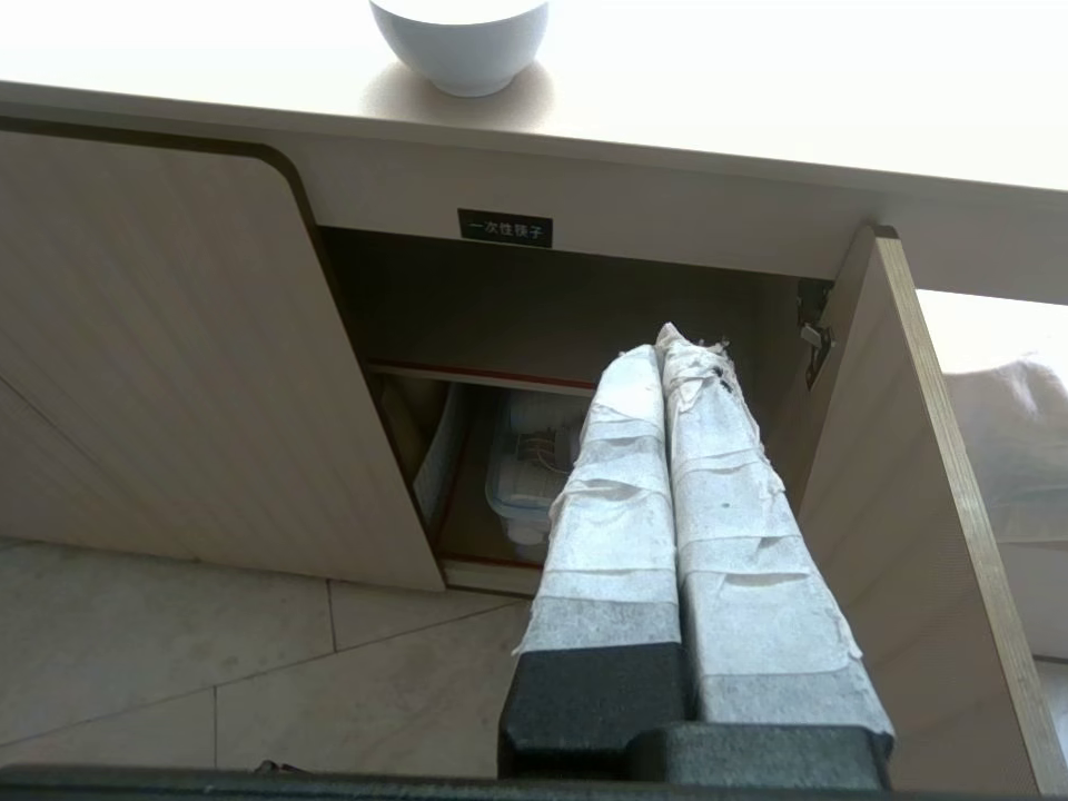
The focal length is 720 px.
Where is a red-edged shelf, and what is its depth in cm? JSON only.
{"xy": [477, 377], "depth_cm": 86.2}
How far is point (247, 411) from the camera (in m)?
0.742
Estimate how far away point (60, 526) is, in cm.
113.3
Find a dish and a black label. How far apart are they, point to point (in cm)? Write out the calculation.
Dish: pixel (461, 41), depth ~ 39.3 cm
Black label: pixel (506, 227), depth ~ 51.2 cm
Offset across the image ~ 7.4 cm
Depth offset = 51.2 - 39.3 = 11.9 cm
Straight-line distance = sqrt(offset across the image**2 + depth offset**2) = sqrt(7.4**2 + 11.9**2) = 14.0 cm
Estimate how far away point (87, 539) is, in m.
1.170
